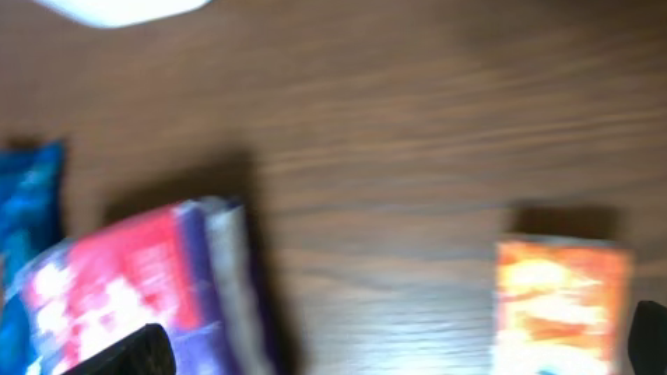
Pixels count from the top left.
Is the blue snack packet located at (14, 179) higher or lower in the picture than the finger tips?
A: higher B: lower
A
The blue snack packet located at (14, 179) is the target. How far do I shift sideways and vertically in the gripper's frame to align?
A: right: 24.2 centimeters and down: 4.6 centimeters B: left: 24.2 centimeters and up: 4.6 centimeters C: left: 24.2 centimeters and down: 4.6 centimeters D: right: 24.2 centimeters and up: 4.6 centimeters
C
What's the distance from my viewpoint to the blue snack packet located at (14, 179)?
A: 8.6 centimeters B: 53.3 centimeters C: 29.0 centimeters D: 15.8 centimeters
C
